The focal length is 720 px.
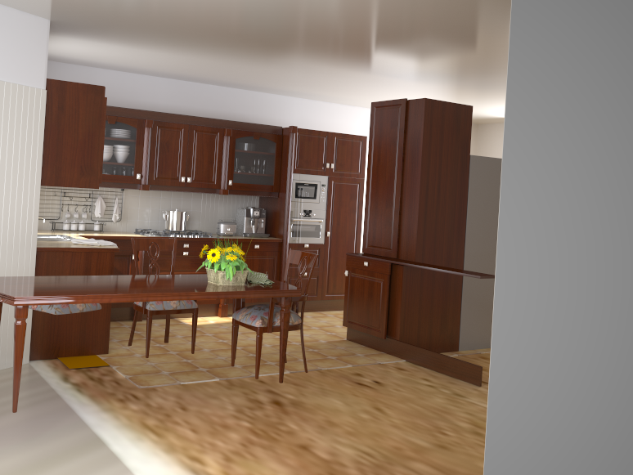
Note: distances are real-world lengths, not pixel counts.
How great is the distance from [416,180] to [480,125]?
14.3ft

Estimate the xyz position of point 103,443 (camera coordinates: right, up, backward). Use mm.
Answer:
(-1076, -1038, -3765)

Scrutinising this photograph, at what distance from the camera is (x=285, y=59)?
605 centimetres

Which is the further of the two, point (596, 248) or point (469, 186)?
point (469, 186)

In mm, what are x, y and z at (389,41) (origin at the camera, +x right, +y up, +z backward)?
(524, 1404, -5085)

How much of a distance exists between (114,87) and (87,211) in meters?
1.28

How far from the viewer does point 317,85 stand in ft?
24.3

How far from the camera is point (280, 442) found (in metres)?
3.91

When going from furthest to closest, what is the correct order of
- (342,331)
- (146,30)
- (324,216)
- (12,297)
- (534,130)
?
(324,216)
(342,331)
(146,30)
(12,297)
(534,130)

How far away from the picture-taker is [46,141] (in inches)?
207

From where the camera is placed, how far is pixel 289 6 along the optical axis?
14.1ft

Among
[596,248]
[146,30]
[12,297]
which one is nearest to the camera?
[596,248]

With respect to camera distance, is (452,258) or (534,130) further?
(452,258)

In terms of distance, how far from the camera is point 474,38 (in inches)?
189

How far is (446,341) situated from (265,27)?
3154mm

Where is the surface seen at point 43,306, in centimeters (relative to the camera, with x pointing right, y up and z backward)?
(-165, -41, -446)

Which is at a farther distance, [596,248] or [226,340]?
[226,340]

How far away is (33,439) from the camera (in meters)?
3.77

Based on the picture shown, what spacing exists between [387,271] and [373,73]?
5.92 ft

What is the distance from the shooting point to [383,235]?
6.45 m

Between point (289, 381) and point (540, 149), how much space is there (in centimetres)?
385

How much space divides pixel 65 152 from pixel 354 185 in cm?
373

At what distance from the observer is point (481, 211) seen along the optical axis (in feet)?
21.3
